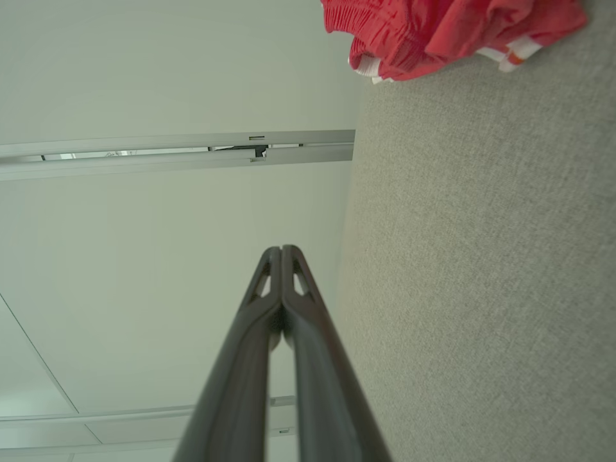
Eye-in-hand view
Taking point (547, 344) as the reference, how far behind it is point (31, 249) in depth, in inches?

19.5in, approximately.

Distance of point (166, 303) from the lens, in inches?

The camera is 31.3in from point (166, 303).

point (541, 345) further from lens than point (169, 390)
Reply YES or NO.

NO.

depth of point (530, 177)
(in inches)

Its depth is about 6.3in.

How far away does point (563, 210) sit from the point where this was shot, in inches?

About 5.8in from the camera.

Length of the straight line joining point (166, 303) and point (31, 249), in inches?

It comes to 13.3in.

